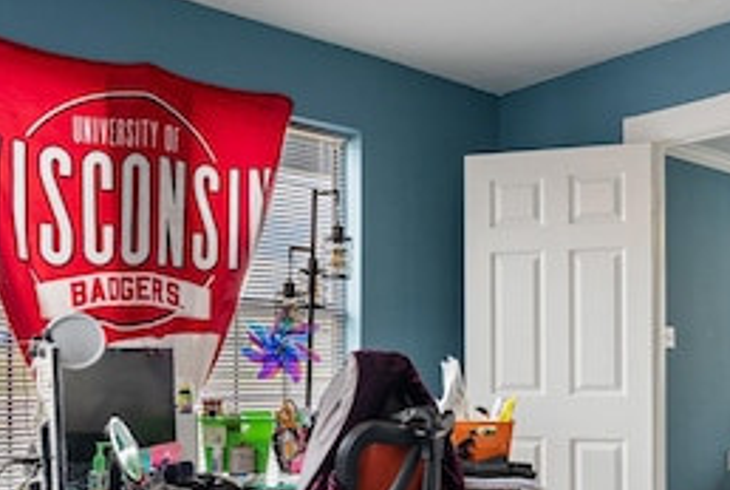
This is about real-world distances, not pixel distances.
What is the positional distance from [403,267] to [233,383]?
1048 millimetres

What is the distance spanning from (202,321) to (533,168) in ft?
5.70

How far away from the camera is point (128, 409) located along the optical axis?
2.37m

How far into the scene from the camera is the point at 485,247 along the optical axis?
386cm

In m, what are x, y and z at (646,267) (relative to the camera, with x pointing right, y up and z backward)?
(1.25, -0.12, -3.61)

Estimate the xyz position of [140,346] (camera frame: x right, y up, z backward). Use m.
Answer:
(-0.72, -0.33, -2.48)

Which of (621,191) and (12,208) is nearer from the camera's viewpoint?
(12,208)

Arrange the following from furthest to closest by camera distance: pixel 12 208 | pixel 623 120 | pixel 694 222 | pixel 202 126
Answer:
pixel 694 222 → pixel 623 120 → pixel 202 126 → pixel 12 208

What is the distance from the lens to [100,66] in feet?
9.73

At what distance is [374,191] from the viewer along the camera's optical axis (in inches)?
151

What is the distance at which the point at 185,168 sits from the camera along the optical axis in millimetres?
3109

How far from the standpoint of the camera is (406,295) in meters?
3.88

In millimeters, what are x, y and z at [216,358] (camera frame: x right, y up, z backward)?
(-605, -467, -3139)

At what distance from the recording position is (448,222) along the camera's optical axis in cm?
412

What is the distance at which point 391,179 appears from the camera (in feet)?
12.8

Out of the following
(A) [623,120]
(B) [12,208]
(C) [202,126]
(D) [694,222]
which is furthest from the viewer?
(D) [694,222]

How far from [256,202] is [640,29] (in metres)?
1.84

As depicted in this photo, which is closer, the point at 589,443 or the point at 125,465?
the point at 125,465

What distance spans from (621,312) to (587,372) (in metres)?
0.31

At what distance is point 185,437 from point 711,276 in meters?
4.21

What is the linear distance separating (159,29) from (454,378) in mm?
1767

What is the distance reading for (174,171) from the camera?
307 centimetres
